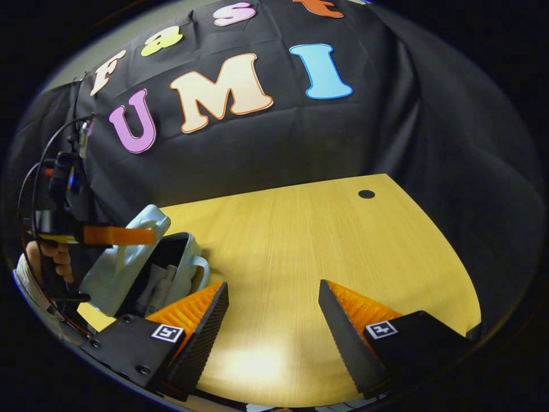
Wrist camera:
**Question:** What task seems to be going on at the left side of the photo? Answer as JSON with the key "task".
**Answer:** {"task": "opening or closing the lid of a light blue container with a gripper"}

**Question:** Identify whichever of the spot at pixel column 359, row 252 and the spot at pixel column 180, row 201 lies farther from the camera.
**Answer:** the spot at pixel column 180, row 201

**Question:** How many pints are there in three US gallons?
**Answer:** There are 24 pints in three US gallons.

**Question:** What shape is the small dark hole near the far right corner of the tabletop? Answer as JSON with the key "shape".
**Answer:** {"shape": "round"}

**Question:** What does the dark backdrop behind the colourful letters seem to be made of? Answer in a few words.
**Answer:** Black fabric

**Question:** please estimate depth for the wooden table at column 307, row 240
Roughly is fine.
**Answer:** 456 mm

